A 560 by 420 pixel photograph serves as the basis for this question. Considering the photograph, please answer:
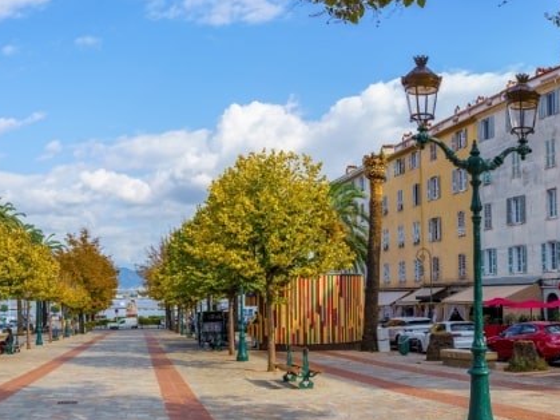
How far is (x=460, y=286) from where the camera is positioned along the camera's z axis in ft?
175

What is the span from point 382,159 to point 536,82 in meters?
10.1

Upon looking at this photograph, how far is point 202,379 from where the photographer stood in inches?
926

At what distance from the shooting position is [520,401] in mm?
16866

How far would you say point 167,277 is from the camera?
48.2 meters

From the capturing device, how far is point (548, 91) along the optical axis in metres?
44.4

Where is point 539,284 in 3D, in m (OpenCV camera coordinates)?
(13.15, 3.85, 44.88)

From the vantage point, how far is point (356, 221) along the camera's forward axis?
58.9 meters

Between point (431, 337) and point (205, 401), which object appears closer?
point (205, 401)

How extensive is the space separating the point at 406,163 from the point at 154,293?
2794 cm

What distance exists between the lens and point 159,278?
57479 millimetres

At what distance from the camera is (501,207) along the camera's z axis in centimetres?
4861

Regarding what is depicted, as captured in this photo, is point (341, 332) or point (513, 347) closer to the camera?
point (513, 347)

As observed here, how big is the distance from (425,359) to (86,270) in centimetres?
4500

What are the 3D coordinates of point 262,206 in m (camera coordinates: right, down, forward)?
(-0.58, -0.10, 25.51)

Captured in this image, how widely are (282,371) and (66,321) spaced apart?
5591 centimetres

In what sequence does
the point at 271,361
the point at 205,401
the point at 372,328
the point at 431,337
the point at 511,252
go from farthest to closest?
the point at 511,252 → the point at 372,328 → the point at 431,337 → the point at 271,361 → the point at 205,401

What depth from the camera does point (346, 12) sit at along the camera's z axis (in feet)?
28.9

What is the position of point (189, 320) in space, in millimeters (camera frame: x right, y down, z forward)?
(-7735, 9340, 69263)

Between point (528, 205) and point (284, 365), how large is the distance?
24.7 meters

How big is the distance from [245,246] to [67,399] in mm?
9293

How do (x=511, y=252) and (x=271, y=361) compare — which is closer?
(x=271, y=361)

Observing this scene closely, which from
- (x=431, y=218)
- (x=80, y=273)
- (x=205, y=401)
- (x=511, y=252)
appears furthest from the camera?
(x=80, y=273)
